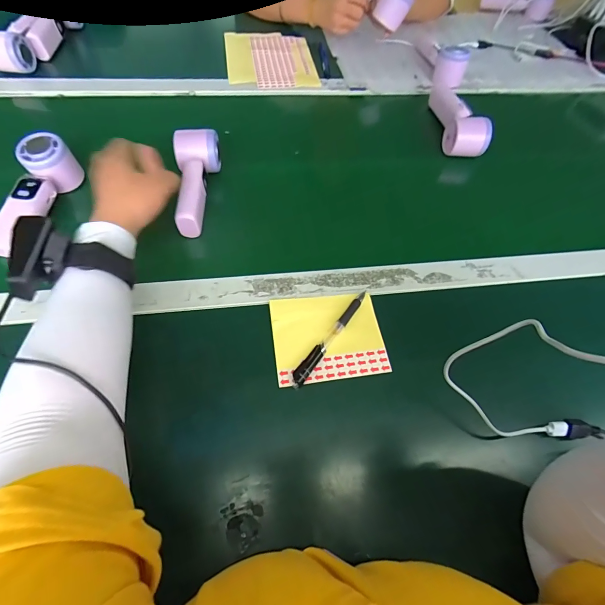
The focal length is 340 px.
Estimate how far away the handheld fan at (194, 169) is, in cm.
44.9
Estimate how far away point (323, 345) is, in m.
0.368
